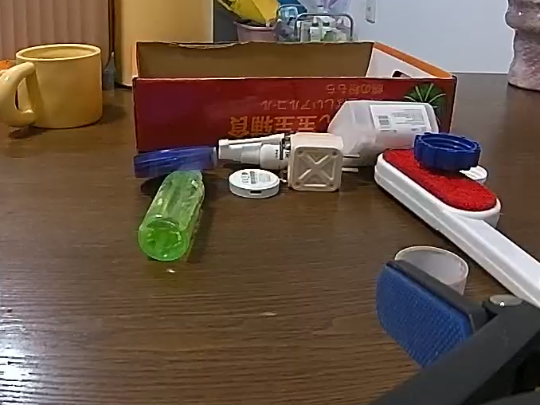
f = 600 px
(1) If the yellow mug stays put and the green bottle at (166, 233) is nudged sideways toward it, is the green bottle at (166, 233) nudged right or left?
Solution: Left.
(2) Sliding a ruler held flat across the picture from its top edge downward, which of the yellow mug or the green bottle at (166, 233) does the ruler reach first?
Solution: The yellow mug.
(3) In a NumPy image array indexed as img[row, col] with row 0 at the top, is the row index of the green bottle at (166, 233) larger than that of the yellow mug?
Solution: Yes.
(4) If a pointer moved straight across the picture from left to right, would it pass the green bottle at (166, 233) before the yellow mug?
Solution: No.
(5) If someone denied that the yellow mug is nearer the camera than the green bottle at (166, 233), would they be wrong or right?
Solution: Right.
